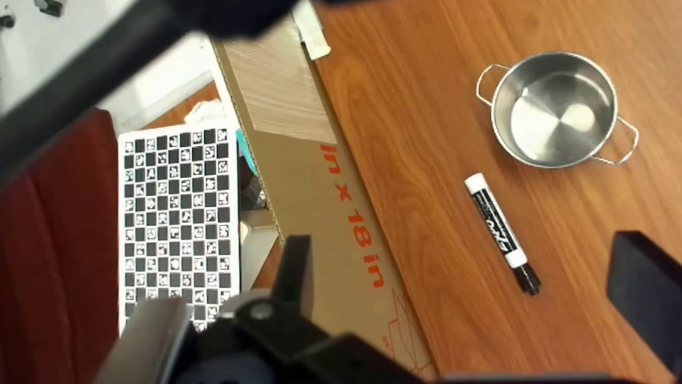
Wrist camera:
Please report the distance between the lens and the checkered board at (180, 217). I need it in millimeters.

Close to 730mm.

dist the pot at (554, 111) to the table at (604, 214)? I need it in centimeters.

Close to 10.4cm.

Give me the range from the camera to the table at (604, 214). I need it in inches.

The depth is 18.9in.

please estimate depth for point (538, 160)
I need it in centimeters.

Roughly 49.9cm.

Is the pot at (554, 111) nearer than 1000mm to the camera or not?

yes

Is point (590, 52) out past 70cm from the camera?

no

